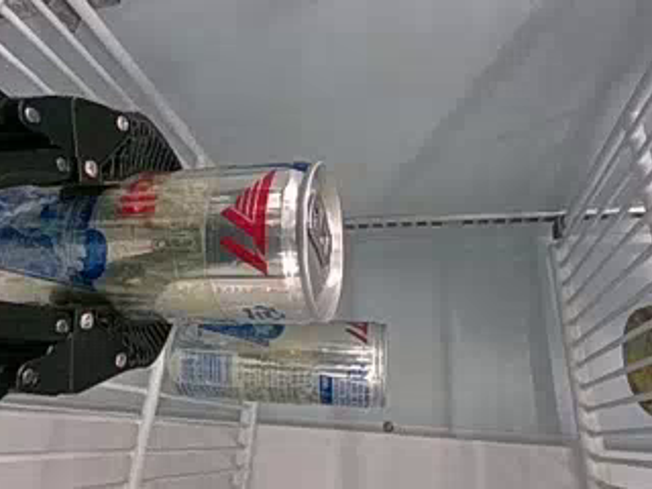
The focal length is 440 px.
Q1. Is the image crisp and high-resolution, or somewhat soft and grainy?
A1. Somewhat soft and grainy

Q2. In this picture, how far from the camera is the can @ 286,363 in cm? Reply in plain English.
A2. The can @ 286,363 appears at a camera distance of 26 centimeters.

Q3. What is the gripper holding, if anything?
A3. The gripper is holding a silver drink can with red and blue markings.

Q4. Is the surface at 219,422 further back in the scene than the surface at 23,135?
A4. yes

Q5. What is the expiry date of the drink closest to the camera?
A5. I can't tell the drink's expiry date from this photo.

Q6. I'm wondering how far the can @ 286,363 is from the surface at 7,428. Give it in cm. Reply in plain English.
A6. As the crow flies, the surface at 7,428 to the can @ 286,363 is 40 centimeters.

